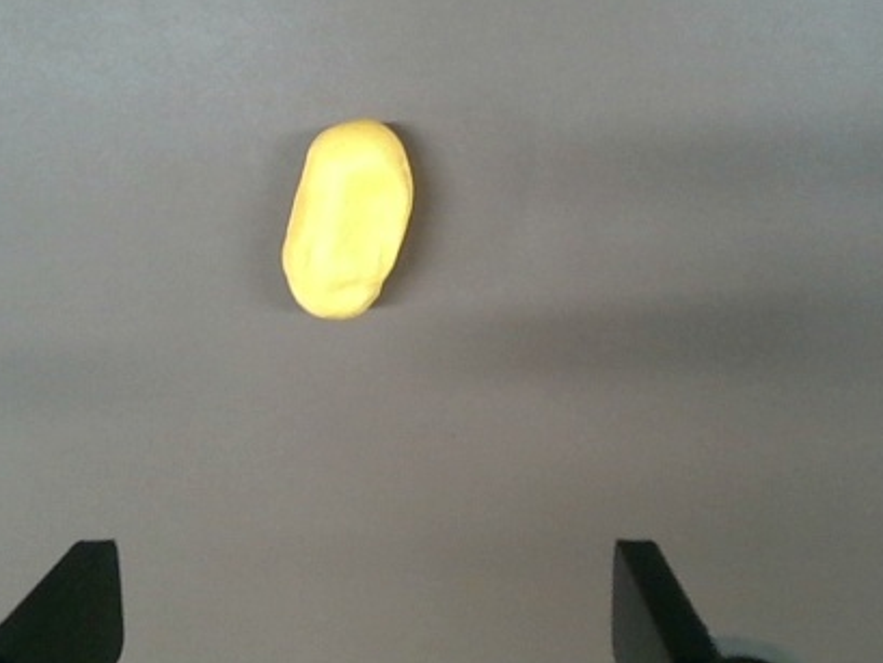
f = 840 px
Based on the photo, the length of the smooth oblong yellow potato at (x=355, y=195) is estimated at 3.6 inches.
To grasp the smooth oblong yellow potato at (x=355, y=195), the gripper must open about 2.0 inches.
As far as I can tell, the smooth oblong yellow potato at (x=355, y=195) is 14.4 inches from the camera.
